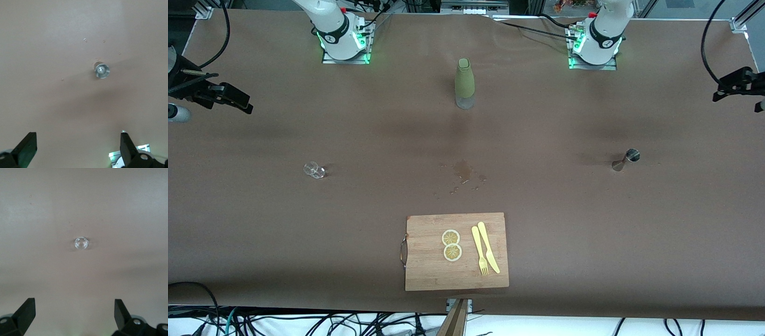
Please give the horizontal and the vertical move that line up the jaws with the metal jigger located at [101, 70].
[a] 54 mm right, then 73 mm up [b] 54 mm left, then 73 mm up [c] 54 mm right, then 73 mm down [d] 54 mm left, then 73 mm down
[a] 54 mm right, then 73 mm up

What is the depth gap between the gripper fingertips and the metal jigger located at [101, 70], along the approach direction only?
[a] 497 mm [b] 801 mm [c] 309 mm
[c] 309 mm

